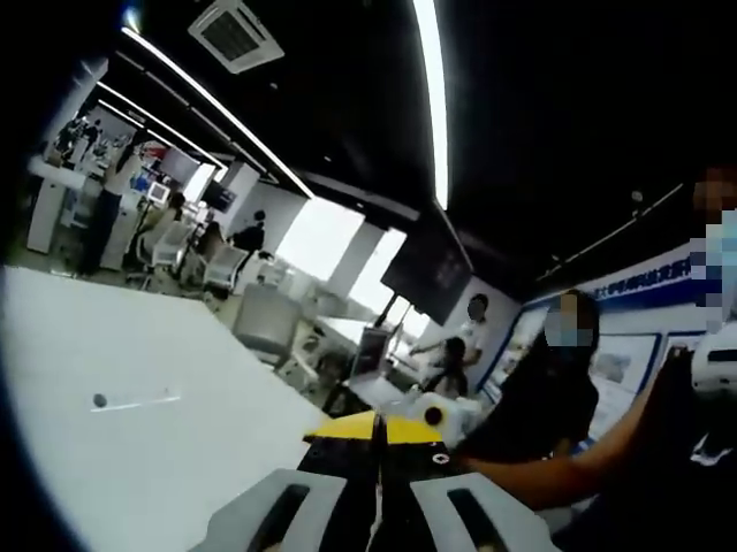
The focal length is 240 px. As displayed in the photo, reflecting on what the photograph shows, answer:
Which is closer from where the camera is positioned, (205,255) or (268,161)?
(205,255)

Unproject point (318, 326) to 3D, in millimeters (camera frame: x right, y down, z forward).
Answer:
(-610, 262, 2318)

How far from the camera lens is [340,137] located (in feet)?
9.470

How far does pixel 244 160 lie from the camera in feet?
15.315

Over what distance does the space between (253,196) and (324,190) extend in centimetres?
214.6

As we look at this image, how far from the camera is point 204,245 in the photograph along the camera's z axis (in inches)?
97.84

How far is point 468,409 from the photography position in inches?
9.81

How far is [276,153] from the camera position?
3.740 meters

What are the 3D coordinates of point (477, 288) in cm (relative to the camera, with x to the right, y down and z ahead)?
(186.6, -21.4, 449.0)

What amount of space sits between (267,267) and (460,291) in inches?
149.41

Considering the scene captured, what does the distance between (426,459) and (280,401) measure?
2.628 ft

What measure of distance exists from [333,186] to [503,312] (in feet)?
13.607

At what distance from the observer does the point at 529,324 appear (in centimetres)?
336.2

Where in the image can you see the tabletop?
(104, 483)

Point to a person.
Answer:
(553,391)

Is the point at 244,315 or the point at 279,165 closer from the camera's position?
the point at 244,315

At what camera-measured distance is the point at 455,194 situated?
2.943 m

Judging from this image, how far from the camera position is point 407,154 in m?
2.722
